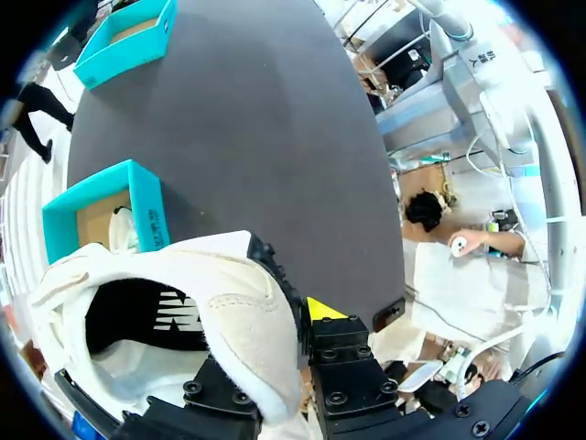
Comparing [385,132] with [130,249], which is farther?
[385,132]

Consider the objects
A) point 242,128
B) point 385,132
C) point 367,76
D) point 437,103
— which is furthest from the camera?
point 367,76

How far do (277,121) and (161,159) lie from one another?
0.961ft

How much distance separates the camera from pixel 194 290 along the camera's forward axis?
2.63 inches

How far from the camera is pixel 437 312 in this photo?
54.8cm

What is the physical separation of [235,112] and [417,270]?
0.862m

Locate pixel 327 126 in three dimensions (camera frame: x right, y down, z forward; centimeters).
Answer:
(9.9, -26.9, 47.6)

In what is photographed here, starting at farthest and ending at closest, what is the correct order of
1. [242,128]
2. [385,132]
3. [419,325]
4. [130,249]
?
[385,132]
[419,325]
[242,128]
[130,249]

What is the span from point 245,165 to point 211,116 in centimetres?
15.3

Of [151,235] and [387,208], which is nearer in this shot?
[151,235]

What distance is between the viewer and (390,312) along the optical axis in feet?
1.826

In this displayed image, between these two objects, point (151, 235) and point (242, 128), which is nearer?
point (151, 235)

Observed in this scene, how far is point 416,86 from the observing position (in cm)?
59.1

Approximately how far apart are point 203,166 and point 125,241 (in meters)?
0.228

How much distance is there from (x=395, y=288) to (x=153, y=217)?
70.3 centimetres

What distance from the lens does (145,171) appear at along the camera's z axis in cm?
27.0

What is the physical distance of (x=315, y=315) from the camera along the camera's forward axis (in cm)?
9.2

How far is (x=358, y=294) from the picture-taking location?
514mm

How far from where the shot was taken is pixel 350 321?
0.085 meters

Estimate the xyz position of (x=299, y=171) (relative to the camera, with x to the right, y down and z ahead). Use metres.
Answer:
(0.021, -0.126, 0.451)

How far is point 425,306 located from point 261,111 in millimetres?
907

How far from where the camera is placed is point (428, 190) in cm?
174.9

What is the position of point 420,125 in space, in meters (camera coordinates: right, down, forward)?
(0.558, -0.428, 0.616)
